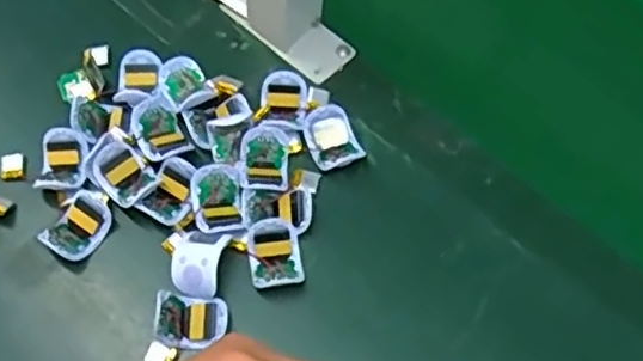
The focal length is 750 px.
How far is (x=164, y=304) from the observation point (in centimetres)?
42.0

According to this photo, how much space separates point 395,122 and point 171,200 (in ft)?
0.511

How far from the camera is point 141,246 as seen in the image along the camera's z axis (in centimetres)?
45.2

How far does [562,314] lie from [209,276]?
0.205 metres

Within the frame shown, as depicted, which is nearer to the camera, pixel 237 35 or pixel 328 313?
pixel 328 313

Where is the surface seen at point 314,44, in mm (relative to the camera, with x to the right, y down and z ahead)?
(-5, -93, 520)

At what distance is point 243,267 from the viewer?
449 millimetres

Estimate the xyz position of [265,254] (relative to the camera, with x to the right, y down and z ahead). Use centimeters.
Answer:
(-3.4, 4.4, 45.0)

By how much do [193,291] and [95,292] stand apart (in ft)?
0.204

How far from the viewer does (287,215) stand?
1.503 ft

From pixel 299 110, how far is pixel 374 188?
0.072 m

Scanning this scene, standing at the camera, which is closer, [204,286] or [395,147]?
[204,286]

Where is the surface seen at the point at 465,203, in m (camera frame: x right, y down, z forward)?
(0.089, 0.015, 0.474)

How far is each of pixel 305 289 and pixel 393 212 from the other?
0.075 meters

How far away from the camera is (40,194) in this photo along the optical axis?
47.2 centimetres

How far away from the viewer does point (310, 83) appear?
0.498 metres

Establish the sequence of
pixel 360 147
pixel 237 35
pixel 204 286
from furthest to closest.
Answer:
1. pixel 237 35
2. pixel 360 147
3. pixel 204 286

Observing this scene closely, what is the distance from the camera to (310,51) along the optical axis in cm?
51.8

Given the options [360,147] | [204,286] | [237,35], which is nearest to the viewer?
[204,286]

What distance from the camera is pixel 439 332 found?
438 mm

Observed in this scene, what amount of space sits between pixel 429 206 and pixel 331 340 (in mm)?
105

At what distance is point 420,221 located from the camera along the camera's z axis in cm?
46.9

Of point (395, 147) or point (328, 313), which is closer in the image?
point (328, 313)
